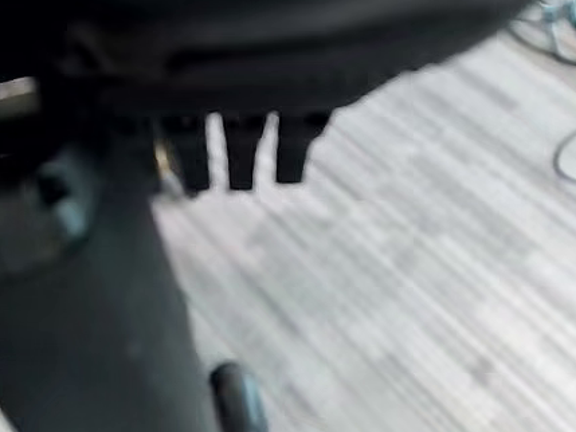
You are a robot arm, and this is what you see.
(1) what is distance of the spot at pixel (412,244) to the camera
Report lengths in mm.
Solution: 594 millimeters.
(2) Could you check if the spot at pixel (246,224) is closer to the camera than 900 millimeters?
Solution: Yes.
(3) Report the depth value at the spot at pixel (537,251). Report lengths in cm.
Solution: 59.0 centimeters.
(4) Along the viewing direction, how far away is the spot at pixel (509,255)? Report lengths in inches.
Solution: 23.2 inches.
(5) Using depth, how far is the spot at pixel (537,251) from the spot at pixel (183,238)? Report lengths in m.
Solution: 0.492 meters.
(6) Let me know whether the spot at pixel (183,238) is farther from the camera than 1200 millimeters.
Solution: No.
